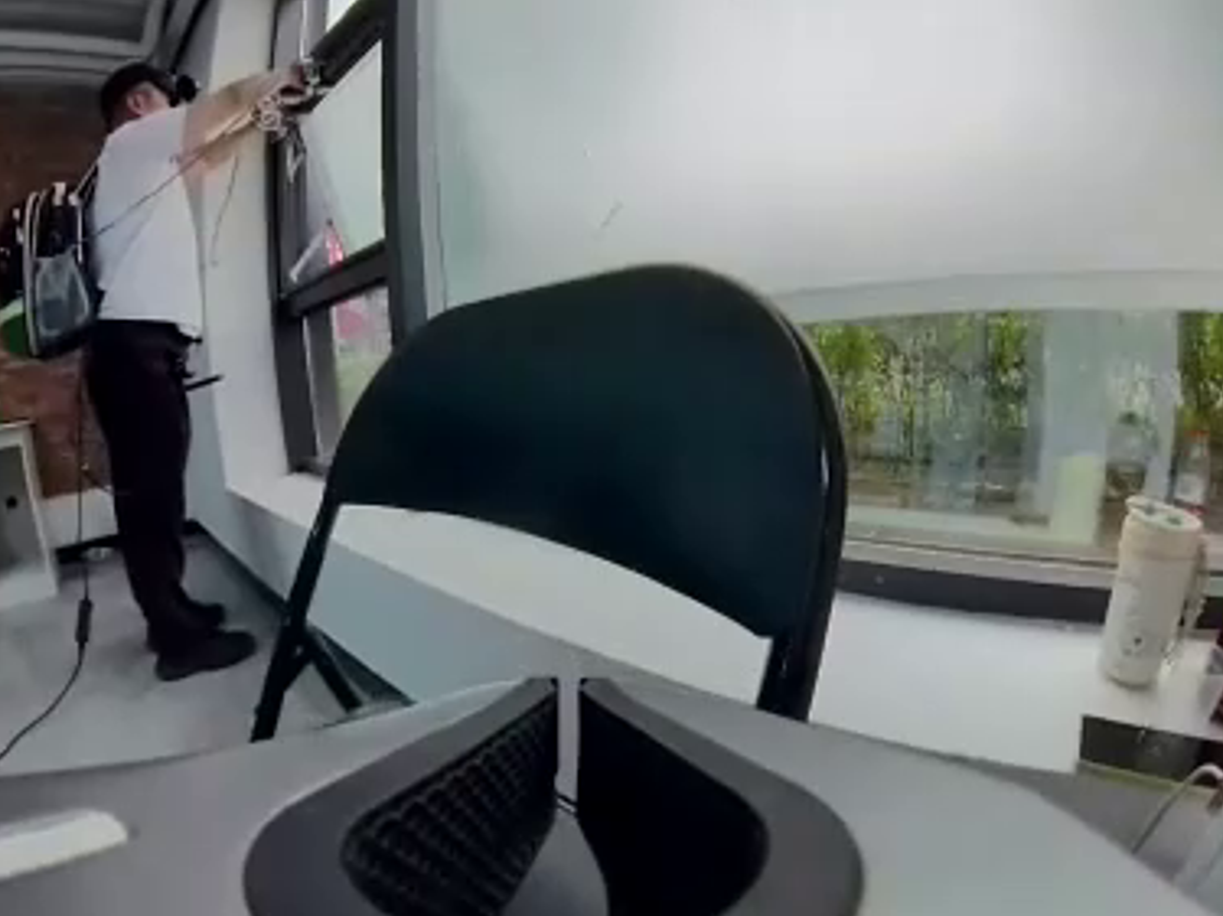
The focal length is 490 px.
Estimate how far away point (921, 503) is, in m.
0.639
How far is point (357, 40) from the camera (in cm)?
117.6
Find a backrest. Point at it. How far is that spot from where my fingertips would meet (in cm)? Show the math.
Where the fingertips would meet: at (545, 676), depth: about 10.7 cm
Backrest: at (644, 418), depth: about 25.3 cm
Ahead = object depth - fingertip depth = 25.3 - 10.7 = 14.6 cm
Right of the fingertips: about 4.2 cm
Down from the fingertips: about -6.7 cm
Total distance = sqrt(ahead^2 + right^2 + down^2) = sqrt(14.6^2 + 4.2^2 + (-6.7)^2) = 16.6 cm
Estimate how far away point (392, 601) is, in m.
0.844
